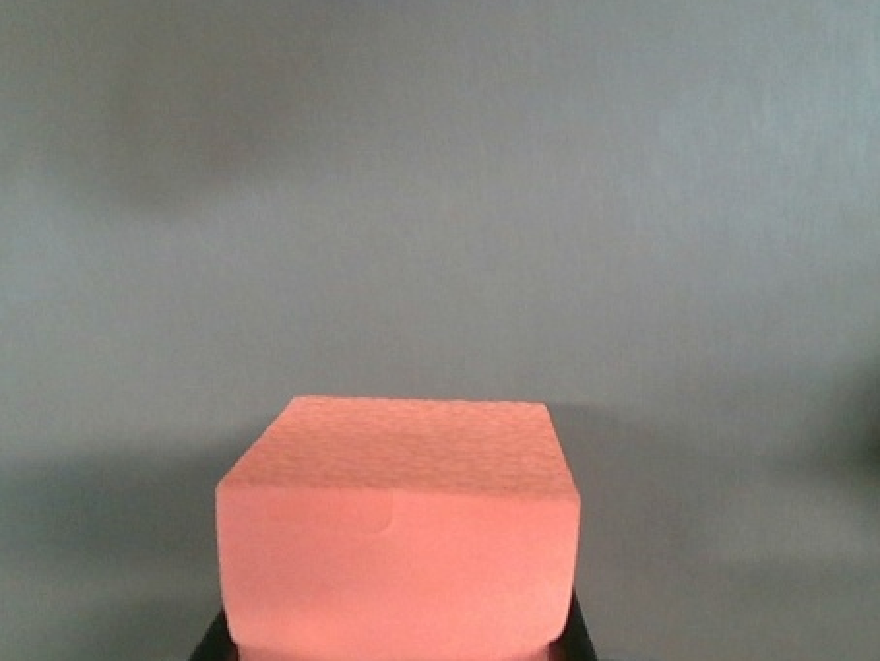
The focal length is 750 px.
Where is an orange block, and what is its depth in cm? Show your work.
Pixel: (400, 534)
Edges: (223, 597), (568, 597)
Apparent size = 568 − 223 = 345 px
Actual size ≈ 5.3 cm
Distance from the camera = focal length × actual size / apparent size = 750 × 5.3 / 345 = 11.5 cm
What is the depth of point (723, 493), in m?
0.200
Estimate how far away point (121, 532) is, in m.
0.213
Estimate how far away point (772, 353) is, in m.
0.197
